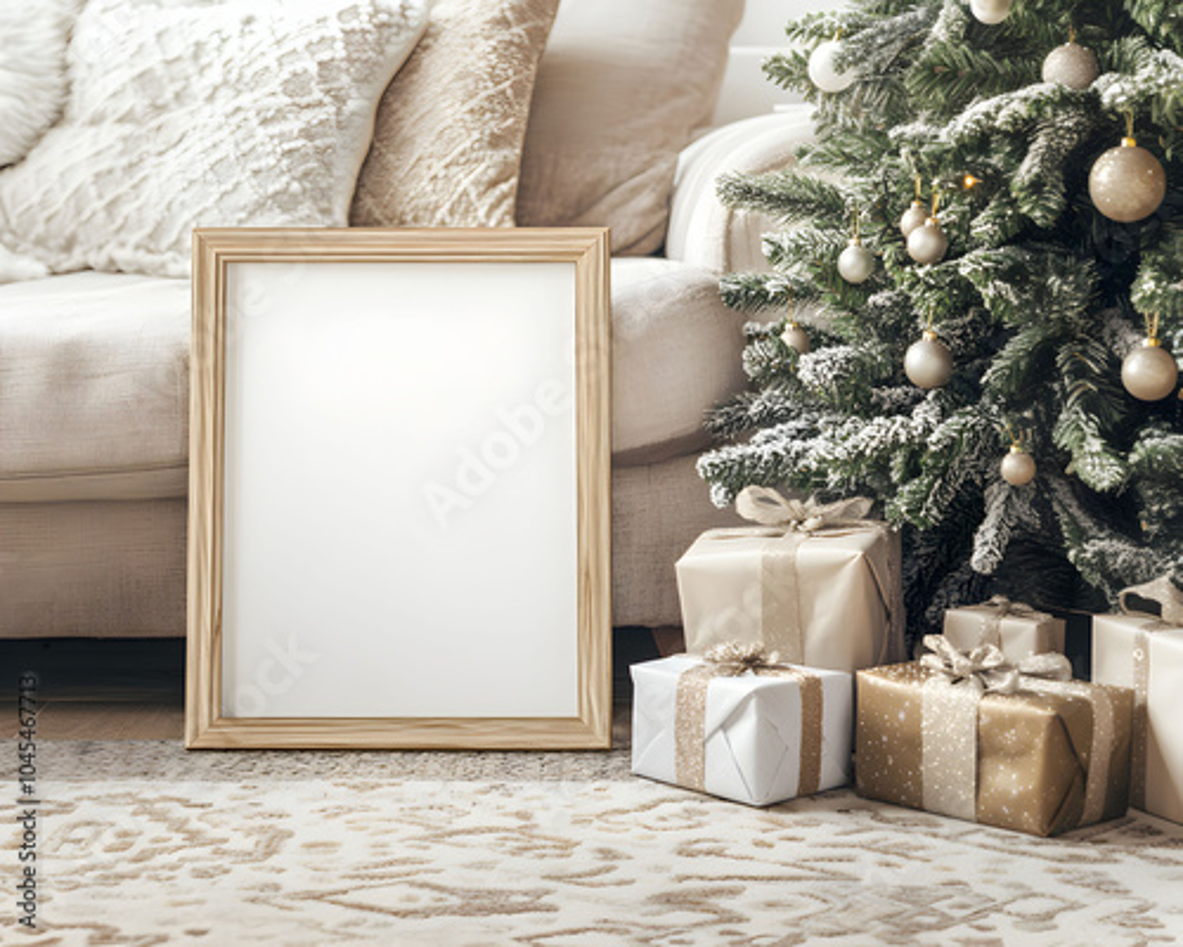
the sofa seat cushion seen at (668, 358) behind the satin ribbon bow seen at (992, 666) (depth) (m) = 0.4
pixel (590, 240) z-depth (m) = 2.0
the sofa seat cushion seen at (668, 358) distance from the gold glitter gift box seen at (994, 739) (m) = 0.6
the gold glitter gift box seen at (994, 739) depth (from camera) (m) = 1.6
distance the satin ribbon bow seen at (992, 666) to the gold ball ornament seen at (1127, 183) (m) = 0.4
